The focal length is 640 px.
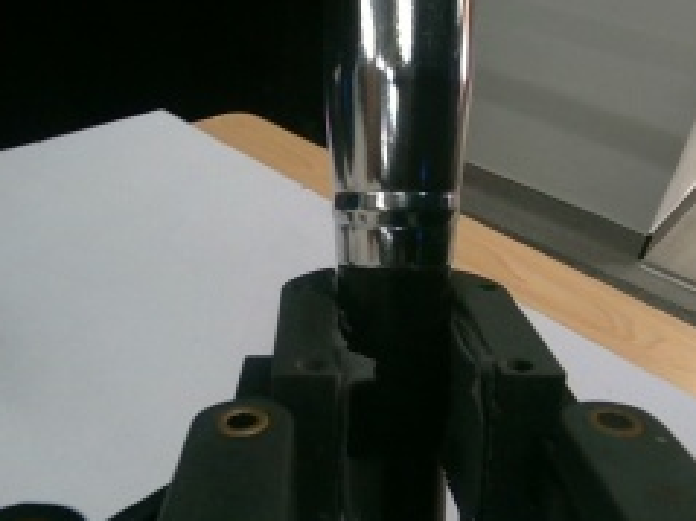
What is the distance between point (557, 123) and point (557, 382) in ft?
5.939

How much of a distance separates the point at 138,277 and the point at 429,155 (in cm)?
33.7

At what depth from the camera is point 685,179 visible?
176.0cm

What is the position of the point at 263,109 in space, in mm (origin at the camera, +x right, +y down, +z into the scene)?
(-210, -375, 1594)

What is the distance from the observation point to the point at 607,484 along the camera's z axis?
62 millimetres

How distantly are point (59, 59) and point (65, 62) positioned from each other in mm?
13

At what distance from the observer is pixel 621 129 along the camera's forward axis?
165.7 centimetres

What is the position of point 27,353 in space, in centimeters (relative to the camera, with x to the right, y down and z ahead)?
(-17.1, 5.0, 33.0)

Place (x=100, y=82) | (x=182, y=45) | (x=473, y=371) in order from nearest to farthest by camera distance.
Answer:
(x=473, y=371), (x=100, y=82), (x=182, y=45)

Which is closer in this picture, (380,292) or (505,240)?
(380,292)

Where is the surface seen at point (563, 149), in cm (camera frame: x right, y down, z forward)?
(59.3, -30.2, 177.7)

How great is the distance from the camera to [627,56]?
1579mm

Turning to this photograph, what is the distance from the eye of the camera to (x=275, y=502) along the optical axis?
0.058m

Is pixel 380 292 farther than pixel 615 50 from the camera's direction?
No

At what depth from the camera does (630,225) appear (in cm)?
173.7

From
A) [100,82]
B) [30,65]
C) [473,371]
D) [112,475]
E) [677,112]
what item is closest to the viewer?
[473,371]

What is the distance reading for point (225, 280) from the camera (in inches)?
15.74

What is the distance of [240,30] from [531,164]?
914mm

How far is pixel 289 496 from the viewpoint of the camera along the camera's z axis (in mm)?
60

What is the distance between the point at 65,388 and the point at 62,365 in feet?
0.057

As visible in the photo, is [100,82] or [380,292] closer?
[380,292]

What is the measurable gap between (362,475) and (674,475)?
44 mm

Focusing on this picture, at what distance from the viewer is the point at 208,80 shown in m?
1.414
